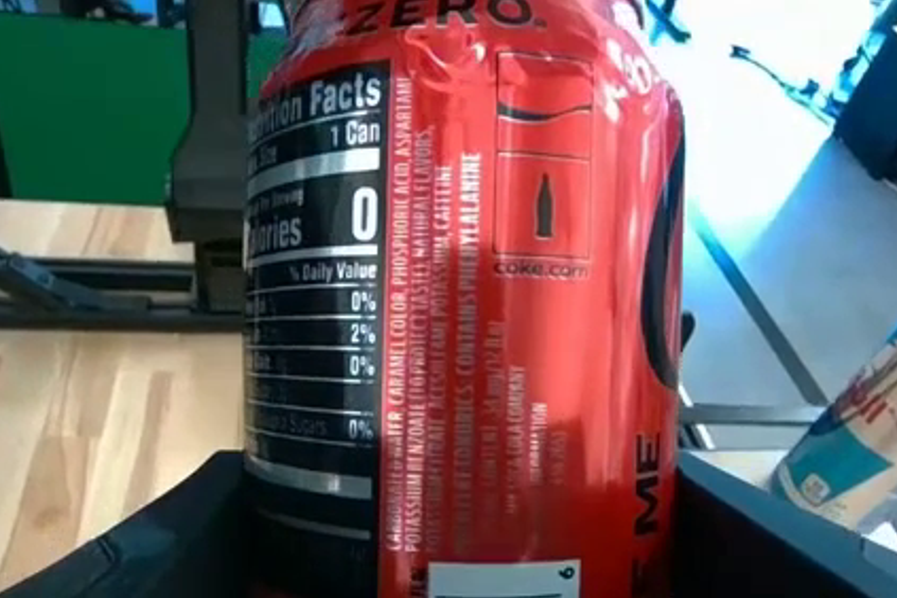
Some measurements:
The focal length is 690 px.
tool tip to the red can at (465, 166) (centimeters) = 5.2
